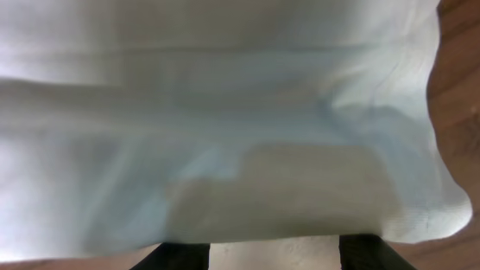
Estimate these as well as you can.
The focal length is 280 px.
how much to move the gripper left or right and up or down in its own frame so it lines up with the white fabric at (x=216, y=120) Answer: 0.02 m left; 0.03 m up
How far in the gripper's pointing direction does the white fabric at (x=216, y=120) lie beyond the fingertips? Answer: 0.02 m
